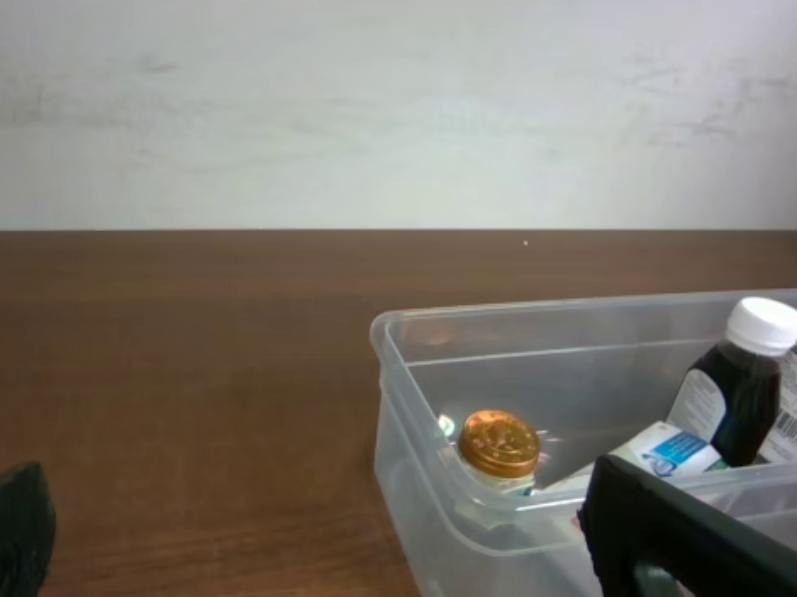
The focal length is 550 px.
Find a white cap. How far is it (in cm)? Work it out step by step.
Pixel: (765, 328)
Edges: (754, 351), (774, 303)
Span in pixels = sqrt((774 - 754)**2 + (351 - 303)**2) = 52 px
Real span ~ 2.9 cm
Distance = focal length * real span / span in pixels = 550 * 2.9 / 52 = 30.7 cm
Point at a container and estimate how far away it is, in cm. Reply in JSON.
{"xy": [577, 362], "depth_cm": 34.3}
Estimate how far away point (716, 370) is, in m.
0.312
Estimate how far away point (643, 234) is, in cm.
71.0
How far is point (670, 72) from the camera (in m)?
0.624
